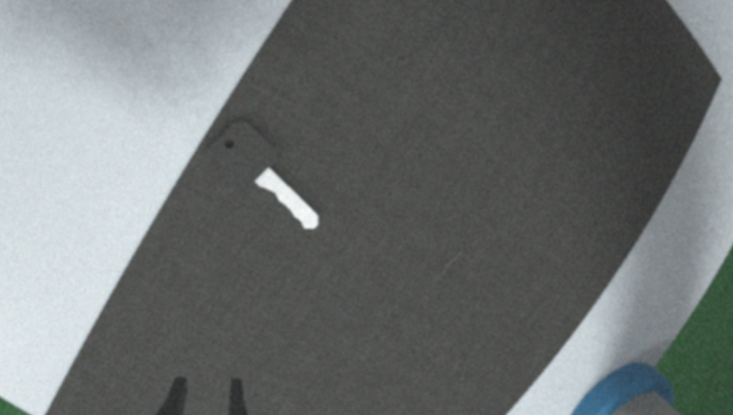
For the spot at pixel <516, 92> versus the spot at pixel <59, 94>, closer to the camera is the spot at pixel <59, 94>.
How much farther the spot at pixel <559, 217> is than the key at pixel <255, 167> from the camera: 5 centimeters.
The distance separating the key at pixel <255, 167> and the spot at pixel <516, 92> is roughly 13 centimeters.
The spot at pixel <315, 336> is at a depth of 24 centimeters.
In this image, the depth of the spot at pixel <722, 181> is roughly 29 centimeters.
